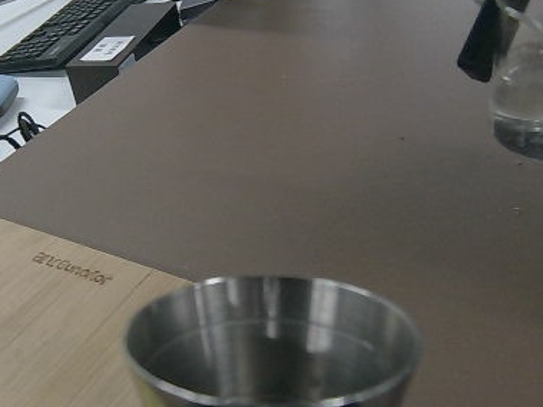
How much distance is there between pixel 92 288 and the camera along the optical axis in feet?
1.422

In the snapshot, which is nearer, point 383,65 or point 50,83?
point 383,65

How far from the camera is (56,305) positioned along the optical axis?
42.4 cm

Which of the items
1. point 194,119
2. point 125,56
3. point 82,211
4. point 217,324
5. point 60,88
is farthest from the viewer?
point 60,88

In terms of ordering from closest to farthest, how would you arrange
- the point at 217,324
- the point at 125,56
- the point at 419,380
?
the point at 217,324 < the point at 419,380 < the point at 125,56

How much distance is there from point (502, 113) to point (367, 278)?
20.9cm

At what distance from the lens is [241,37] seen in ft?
2.604

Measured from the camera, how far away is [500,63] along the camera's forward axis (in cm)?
24.5

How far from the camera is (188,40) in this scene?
2.643 feet

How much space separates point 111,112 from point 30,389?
0.366m

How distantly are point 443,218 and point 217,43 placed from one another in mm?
407

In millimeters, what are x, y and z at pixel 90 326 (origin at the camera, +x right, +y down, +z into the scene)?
(-112, 76, 407)

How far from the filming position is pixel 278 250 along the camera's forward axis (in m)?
0.474

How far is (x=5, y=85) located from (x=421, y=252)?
708 millimetres

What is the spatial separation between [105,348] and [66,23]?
889 millimetres

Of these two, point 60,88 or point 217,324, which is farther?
point 60,88

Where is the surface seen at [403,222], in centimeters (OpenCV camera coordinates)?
(9.3, 1.4, 48.5)

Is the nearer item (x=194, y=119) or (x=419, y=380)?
(x=419, y=380)

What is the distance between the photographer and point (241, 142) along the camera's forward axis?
597 millimetres

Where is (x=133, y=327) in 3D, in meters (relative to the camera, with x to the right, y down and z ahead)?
(-0.030, 0.027, 0.143)

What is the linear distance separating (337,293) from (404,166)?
0.392 meters

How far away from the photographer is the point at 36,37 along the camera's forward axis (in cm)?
111.8

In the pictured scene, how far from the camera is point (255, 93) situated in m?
0.672
